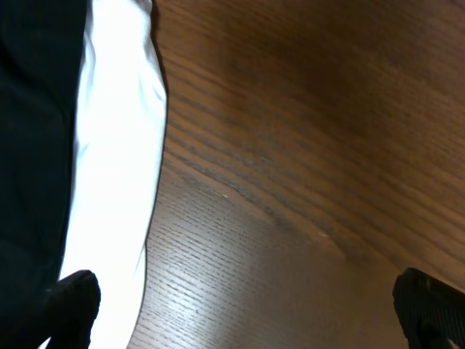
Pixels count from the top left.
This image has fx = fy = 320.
### In the wrist view, how should the gripper be shifted to sit in line with the white garment located at x=122, y=96? Give it in centimeters. Digits only. Positive means right and down.
-8.7, -2.5

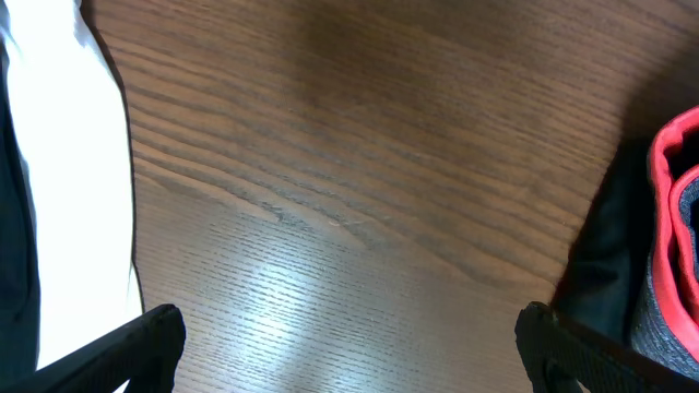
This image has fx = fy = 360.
### In the wrist view, how should the gripper be shifted to sit in line with the white garment located at x=67, y=103? Give it in centimeters. Digits only. Count right and down as positive.
-16.9, -3.1

